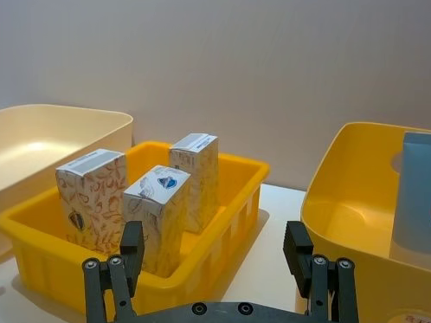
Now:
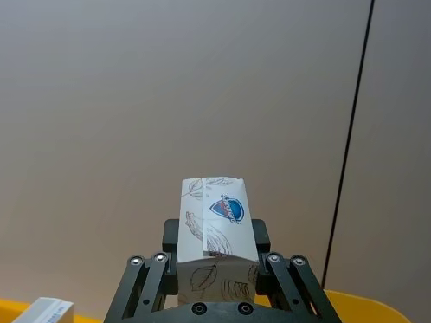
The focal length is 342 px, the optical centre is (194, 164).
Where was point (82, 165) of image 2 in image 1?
[213, 31]
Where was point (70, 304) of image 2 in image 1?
[215, 137]
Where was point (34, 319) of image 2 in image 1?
[190, 142]
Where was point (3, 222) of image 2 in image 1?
[151, 90]
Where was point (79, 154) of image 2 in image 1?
[209, 21]
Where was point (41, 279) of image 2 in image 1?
[184, 136]
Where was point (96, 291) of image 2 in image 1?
[230, 145]
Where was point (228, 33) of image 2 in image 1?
out of view
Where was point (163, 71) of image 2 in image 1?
out of view
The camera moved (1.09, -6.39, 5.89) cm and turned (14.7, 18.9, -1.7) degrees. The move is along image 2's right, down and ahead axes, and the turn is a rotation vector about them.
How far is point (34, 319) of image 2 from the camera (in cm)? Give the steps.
In image 1: (190, 142)
Lens distortion: small
Corrected for the turn = (190, 142) rotated by (-14.7, -18.9, 1.7) degrees = (70, 231)
Disparity in y = 231 - 319 = -88 px
Pixels from centre = 231 - 164 = 67 px
Depth = (focal length · move down - pixels from centre · move ahead) / disparity = (342 · (-6.39) - 67 · 5.89) / (-88) = (-2185.38 - 394.63) / (-88) = -2580.01 / (-88) = 29.3 cm
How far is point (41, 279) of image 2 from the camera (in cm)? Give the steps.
In image 1: (184, 136)
Lens distortion: small
Corrected for the turn = (184, 136) rotated by (-14.7, -18.9, 1.7) degrees = (64, 224)
Disparity in y = 224 - 279 = -55 px
Pixels from centre = 224 - 164 = 60 px
Depth = (focal length · move down - pixels from centre · move ahead) / disparity = (342 · (-6.39) - 60 · 5.89) / (-55) = (-2185.38 - 353.4) / (-55) = -2538.78 / (-55) = 46.2 cm
